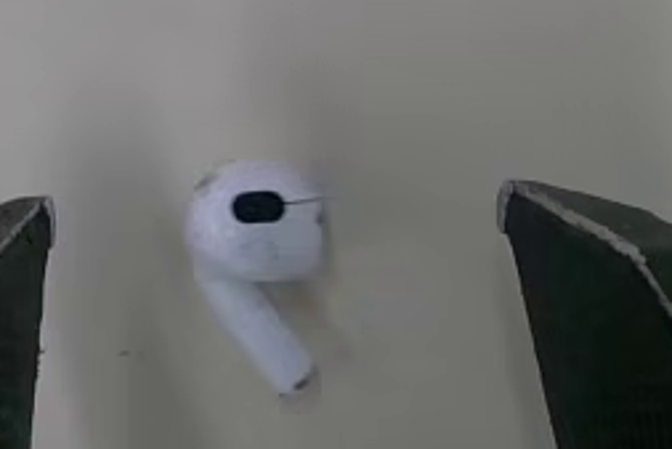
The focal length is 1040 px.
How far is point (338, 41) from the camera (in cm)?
11.9
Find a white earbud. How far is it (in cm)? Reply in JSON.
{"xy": [256, 216], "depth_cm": 11.8}
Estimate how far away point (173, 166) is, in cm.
12.3
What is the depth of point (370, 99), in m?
0.119
